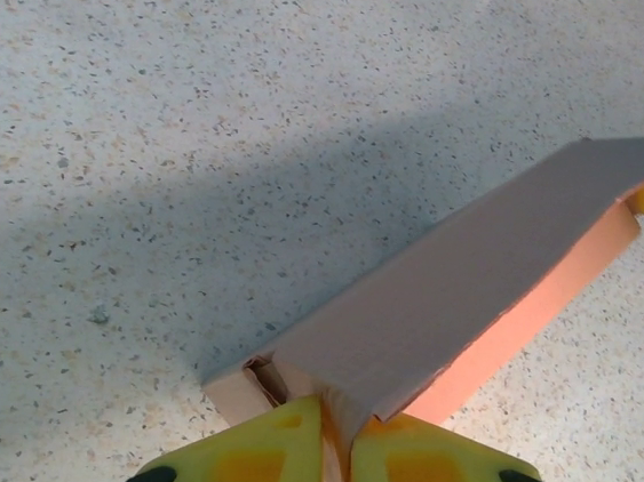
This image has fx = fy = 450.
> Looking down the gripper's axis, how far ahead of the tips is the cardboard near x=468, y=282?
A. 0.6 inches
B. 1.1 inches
B
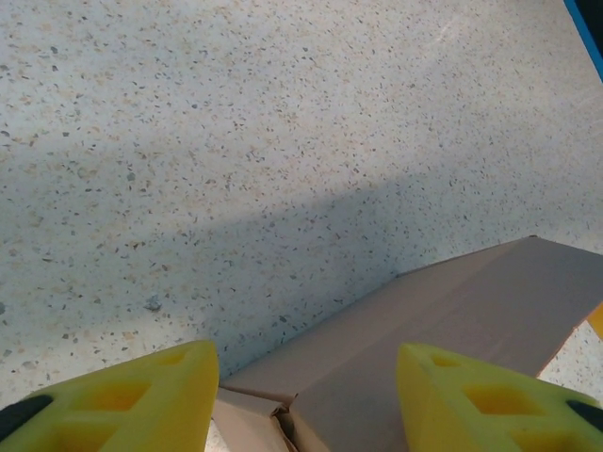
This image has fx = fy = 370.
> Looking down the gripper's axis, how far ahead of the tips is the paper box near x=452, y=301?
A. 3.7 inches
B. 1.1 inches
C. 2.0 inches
C
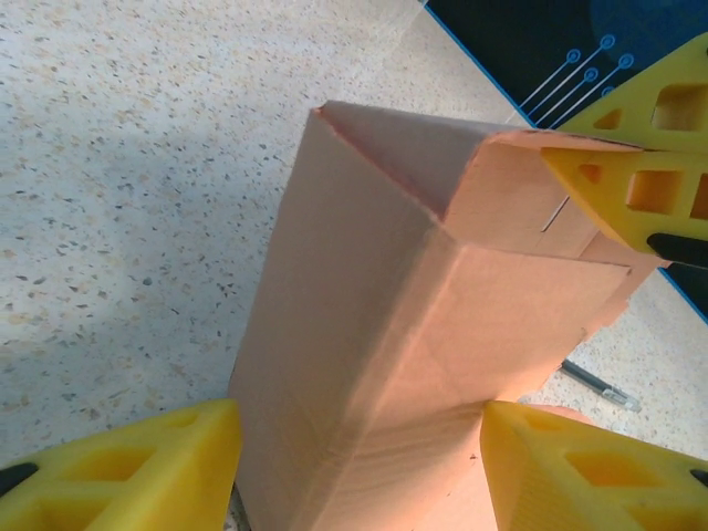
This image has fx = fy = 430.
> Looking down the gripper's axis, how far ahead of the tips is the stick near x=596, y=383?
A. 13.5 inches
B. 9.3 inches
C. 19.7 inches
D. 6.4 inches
D
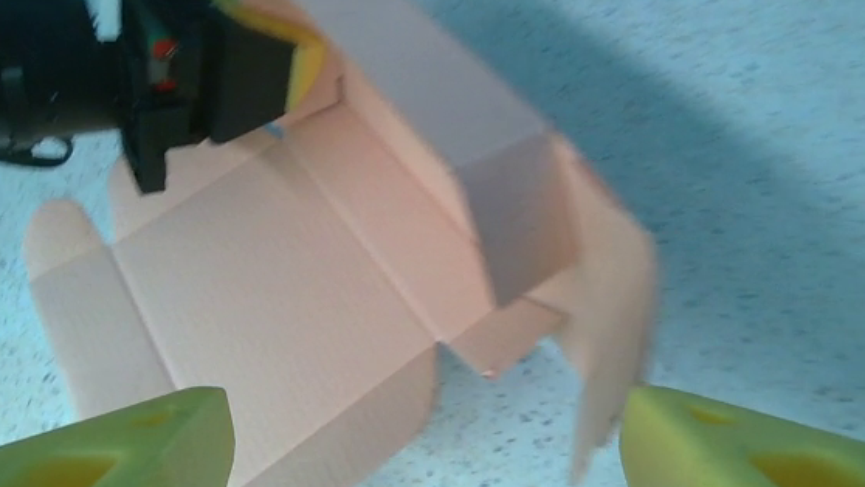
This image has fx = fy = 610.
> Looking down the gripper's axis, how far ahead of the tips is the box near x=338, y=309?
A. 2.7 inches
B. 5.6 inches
B
